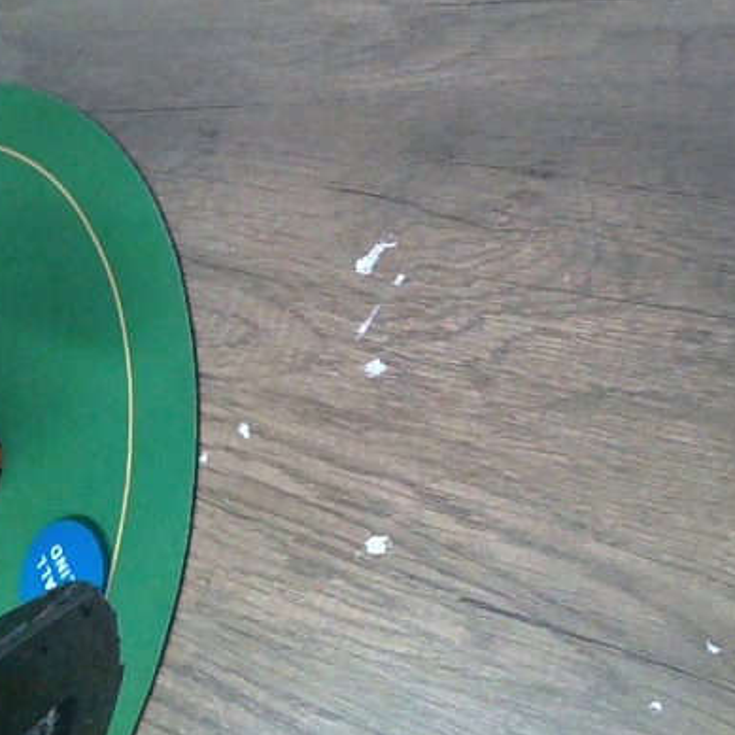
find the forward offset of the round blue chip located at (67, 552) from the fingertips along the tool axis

0.179 m

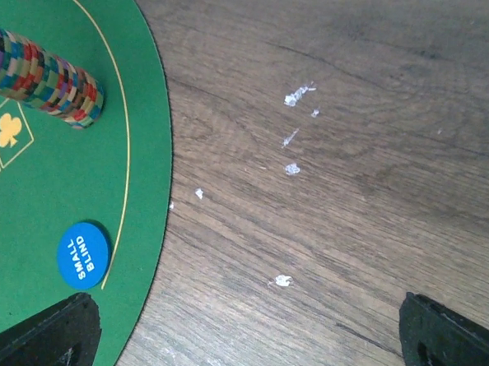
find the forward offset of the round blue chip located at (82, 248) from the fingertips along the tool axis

0.125 m

